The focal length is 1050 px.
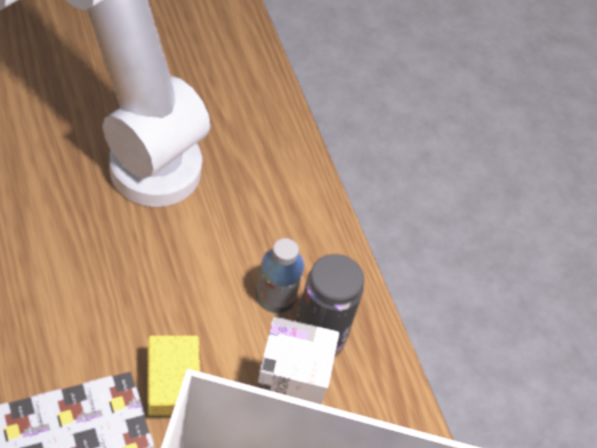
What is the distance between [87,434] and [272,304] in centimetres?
28.2

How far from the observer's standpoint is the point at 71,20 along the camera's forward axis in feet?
5.205

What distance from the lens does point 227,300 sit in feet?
4.390

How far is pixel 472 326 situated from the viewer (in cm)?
216.6

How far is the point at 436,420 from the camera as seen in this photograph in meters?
1.278

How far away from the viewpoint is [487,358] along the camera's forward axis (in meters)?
2.126

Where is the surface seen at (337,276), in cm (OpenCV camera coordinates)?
(4.5, 6.1, 120.5)

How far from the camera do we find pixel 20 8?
1587 mm

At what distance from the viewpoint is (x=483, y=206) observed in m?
2.353

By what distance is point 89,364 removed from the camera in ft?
4.138

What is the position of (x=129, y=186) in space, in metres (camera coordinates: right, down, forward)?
(-0.223, -0.050, 1.383)

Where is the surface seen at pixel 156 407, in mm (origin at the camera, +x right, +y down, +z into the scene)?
(-165, 213, 1207)

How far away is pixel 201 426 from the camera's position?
43.99 inches
